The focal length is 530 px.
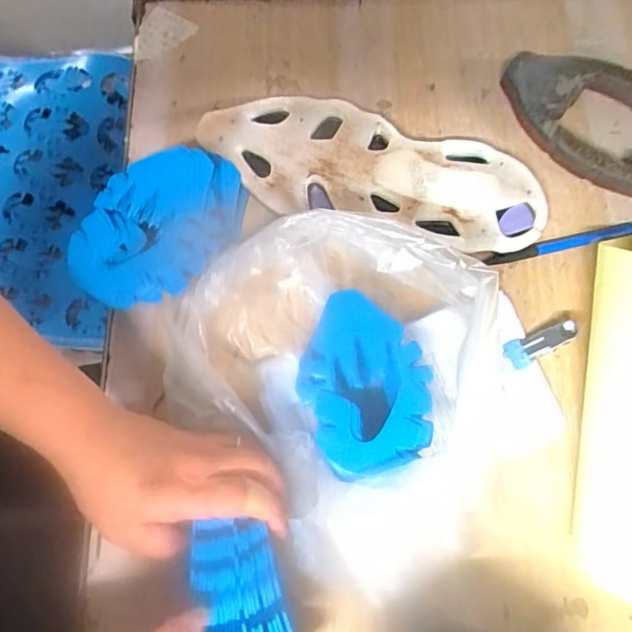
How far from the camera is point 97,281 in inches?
15.43

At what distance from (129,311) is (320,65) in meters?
0.285

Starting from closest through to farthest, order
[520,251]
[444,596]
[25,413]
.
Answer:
[25,413] → [444,596] → [520,251]

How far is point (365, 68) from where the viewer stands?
49.4 centimetres

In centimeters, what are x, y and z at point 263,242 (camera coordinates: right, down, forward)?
(-3.5, -5.0, 36.3)

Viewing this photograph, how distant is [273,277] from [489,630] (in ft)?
0.949

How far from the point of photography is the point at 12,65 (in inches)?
43.11

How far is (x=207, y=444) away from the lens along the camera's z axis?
0.337m

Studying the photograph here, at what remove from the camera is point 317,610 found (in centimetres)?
36.7

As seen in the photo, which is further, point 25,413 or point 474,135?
point 474,135

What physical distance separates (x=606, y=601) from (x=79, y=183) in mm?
1039

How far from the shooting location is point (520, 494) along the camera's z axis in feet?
1.269

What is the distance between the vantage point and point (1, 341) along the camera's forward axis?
291mm

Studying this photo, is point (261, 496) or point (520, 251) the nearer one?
point (261, 496)

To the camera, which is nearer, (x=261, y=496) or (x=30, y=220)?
(x=261, y=496)

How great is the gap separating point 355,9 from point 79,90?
0.741 m

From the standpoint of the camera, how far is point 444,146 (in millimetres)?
455

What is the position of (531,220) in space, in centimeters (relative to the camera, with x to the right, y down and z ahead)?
(17.4, -7.6, 42.9)

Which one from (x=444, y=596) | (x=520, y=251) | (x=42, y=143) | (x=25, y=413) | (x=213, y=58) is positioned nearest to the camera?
(x=25, y=413)

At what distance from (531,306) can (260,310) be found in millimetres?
219

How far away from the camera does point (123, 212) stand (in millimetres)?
405

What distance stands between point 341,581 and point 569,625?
16.8cm

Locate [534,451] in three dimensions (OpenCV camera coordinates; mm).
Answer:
(162, 101, 396)
